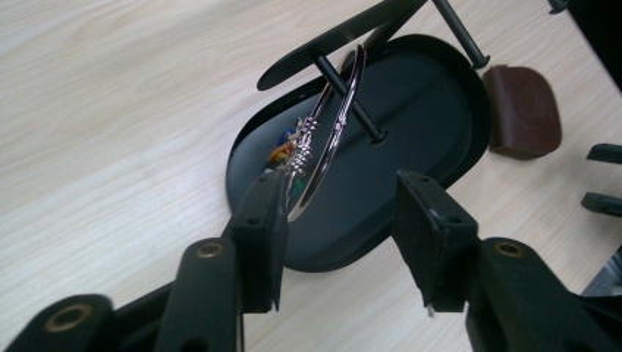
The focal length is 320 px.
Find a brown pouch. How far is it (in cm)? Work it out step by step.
Pixel: (525, 138)
Endpoints: (518, 68), (528, 158)
Apparent span = √((528 − 518)² + (158 − 68)²) = 91 px
True span ≈ 10.6 cm
Distance = focal length × true span ÷ apparent span = 320 × 10.6 ÷ 91 = 37.3 cm
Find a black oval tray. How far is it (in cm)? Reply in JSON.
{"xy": [421, 99], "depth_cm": 35.0}
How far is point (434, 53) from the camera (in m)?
0.354
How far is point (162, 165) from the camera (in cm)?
26.7
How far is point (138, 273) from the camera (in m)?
0.248
